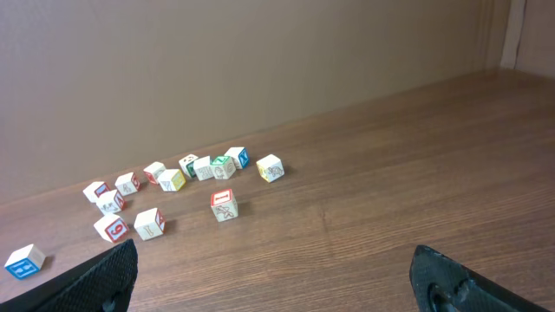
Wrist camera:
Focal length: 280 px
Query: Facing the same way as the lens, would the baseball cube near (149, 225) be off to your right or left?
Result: Left
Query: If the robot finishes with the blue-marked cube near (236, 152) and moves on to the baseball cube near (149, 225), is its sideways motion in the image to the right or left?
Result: Left
